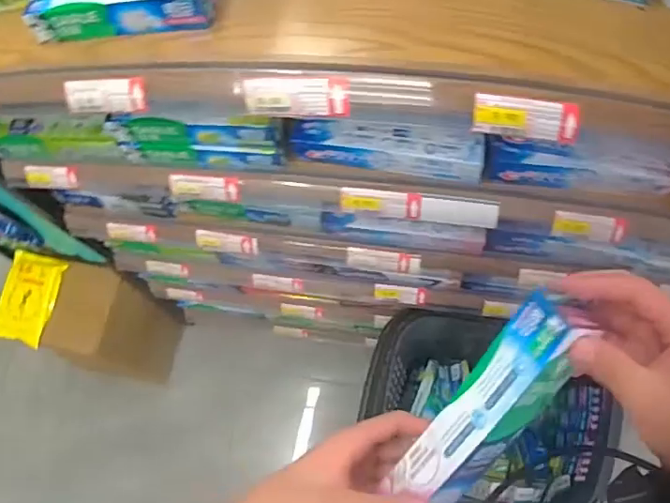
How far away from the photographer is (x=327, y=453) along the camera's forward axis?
1.256 feet

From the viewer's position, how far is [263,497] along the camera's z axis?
0.375m

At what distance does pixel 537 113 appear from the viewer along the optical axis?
46.8 centimetres

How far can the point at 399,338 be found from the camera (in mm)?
1095

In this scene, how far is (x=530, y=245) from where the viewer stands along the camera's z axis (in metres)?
0.785

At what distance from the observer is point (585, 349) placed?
1.033ft

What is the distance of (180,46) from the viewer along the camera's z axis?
0.511 meters

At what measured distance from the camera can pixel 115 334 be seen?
1254 mm
